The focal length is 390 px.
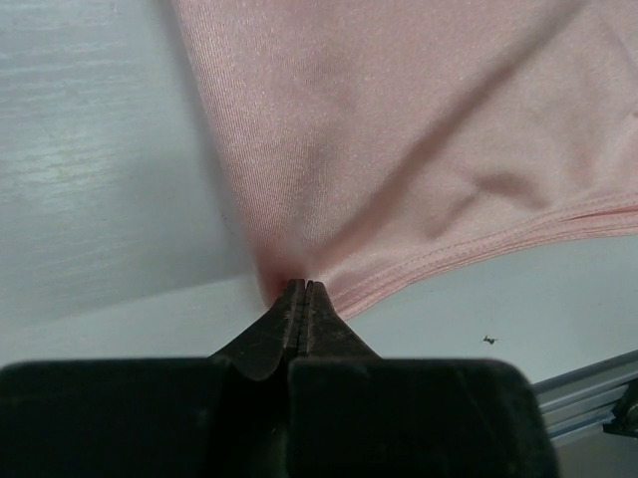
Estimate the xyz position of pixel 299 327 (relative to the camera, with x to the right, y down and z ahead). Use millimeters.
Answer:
(-5, 20, 95)

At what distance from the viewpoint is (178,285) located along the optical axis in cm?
15.1

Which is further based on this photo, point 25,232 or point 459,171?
point 459,171

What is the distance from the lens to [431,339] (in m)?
0.222

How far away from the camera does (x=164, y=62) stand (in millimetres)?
109

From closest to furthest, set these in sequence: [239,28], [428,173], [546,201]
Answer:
[239,28], [428,173], [546,201]

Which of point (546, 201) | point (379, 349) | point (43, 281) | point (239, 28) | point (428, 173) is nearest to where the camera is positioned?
point (239, 28)

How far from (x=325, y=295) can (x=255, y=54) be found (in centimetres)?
7.6

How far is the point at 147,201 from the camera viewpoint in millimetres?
129

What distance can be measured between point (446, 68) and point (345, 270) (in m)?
0.087

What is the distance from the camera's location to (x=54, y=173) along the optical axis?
116 millimetres

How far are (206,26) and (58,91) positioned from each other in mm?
44

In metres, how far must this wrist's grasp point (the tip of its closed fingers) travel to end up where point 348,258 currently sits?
0.027

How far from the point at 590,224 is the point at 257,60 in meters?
0.191

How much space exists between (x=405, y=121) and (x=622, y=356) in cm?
31.0

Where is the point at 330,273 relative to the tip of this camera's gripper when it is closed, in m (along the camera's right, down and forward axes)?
(0.010, -0.004, 0.018)

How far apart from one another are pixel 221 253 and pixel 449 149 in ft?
0.328

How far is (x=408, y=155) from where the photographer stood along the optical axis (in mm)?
152

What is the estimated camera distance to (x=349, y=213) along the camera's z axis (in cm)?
15.6

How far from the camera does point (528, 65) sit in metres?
0.149

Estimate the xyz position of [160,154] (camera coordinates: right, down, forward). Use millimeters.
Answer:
(-51, -28, 123)

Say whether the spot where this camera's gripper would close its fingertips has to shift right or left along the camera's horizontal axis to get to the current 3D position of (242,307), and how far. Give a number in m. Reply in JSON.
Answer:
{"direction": "left", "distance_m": 0.028}

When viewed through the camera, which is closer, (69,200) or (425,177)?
(69,200)

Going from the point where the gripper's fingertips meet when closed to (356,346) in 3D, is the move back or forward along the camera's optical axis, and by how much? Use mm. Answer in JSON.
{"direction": "back", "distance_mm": 67}

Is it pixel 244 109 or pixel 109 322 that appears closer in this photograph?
pixel 244 109

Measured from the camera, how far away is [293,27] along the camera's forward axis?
0.115 m

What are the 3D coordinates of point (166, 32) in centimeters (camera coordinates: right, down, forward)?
(-4.2, -5.8, 10.5)
